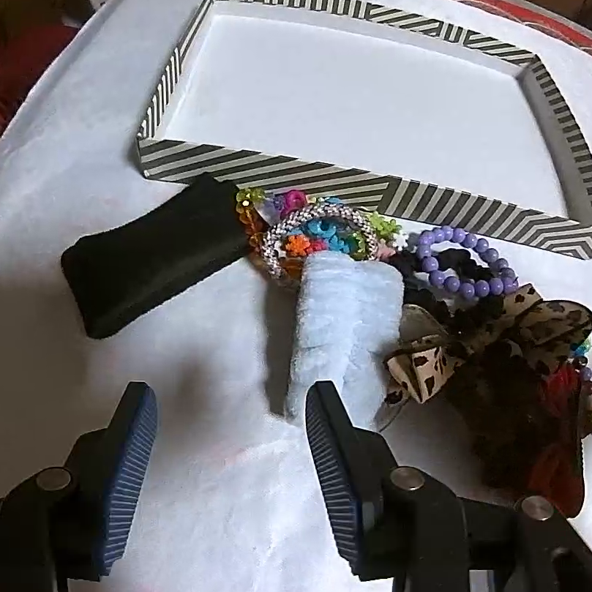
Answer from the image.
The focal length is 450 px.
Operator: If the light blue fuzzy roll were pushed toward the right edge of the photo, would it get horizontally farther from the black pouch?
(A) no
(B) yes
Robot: B
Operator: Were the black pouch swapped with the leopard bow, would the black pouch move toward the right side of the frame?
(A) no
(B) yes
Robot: B
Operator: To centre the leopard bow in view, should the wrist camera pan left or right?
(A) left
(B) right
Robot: B
